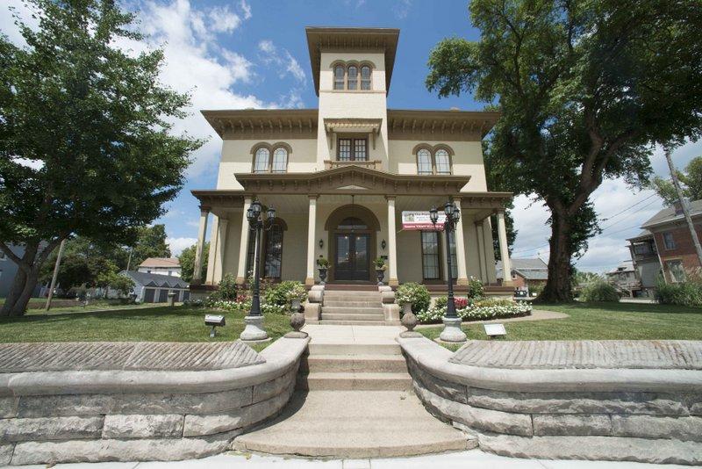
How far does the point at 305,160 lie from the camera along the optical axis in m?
17.0

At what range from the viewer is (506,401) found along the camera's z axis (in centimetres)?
328

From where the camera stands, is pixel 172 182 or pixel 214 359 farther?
pixel 172 182

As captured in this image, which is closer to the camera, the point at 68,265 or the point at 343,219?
the point at 343,219

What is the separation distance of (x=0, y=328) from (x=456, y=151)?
1931 cm

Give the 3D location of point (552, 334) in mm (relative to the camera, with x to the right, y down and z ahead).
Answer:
(4708, 2328, 6977)

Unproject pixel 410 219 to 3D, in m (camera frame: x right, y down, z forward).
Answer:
(2.67, -0.69, 13.43)

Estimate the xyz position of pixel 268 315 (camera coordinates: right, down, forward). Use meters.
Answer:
(-2.90, 2.84, 10.45)

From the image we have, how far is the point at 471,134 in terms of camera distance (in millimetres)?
17547

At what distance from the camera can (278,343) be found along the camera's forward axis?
5.35 m

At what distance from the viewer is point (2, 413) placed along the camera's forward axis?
10.2 ft

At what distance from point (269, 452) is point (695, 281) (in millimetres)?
25034

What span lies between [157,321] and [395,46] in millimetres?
18384

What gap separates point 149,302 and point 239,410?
4683 cm

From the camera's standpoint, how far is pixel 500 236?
15.7m

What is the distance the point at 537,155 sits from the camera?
1723 centimetres

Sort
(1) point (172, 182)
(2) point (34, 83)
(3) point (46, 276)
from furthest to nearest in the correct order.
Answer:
(3) point (46, 276)
(1) point (172, 182)
(2) point (34, 83)

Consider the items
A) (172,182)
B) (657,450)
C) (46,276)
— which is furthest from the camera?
(46,276)

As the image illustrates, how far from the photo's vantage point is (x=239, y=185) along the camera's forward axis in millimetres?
16609

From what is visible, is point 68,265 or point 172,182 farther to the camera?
point 68,265

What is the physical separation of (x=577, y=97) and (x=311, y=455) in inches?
677

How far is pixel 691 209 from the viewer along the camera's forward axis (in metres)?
28.5

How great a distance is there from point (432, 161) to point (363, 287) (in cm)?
903
